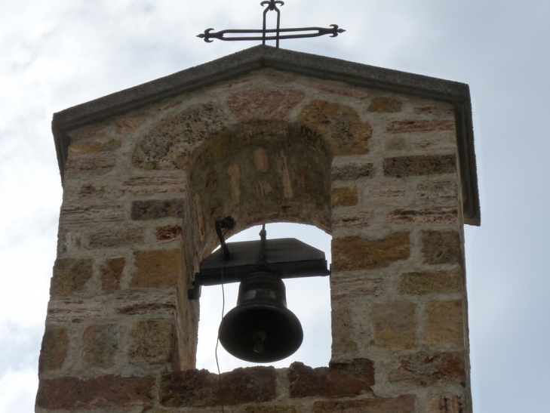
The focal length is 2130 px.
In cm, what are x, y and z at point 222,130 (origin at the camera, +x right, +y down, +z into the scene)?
(-23, -33, 921)

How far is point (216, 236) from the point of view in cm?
941

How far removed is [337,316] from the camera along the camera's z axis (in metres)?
7.97

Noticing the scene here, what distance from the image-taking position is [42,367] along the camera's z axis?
7.96 m

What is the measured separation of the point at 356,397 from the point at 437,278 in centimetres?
74

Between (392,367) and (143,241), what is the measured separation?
4.41 feet

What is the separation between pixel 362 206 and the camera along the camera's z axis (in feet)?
28.0

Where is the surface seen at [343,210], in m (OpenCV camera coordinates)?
(0.27, 0.02, 8.53)

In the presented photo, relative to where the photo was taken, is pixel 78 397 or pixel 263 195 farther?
pixel 263 195

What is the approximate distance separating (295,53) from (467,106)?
2.99ft

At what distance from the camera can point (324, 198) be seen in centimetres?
948

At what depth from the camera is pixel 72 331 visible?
26.6ft

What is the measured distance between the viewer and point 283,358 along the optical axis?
8.53 metres

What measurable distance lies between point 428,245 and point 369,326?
0.54m

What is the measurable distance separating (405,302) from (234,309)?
73 cm

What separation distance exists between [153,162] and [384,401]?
1926mm

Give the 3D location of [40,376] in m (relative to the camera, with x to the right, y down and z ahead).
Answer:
(-0.87, 0.63, 7.91)

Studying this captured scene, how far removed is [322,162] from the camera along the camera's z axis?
920 centimetres

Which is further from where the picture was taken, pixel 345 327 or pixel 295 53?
pixel 295 53

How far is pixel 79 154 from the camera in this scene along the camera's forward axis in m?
9.21
